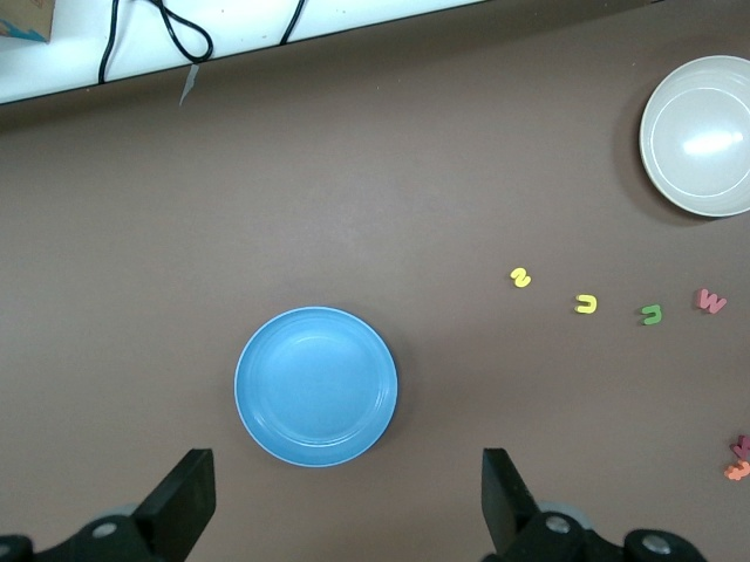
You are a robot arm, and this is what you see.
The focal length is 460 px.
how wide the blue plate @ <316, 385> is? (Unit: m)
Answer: 0.197 m
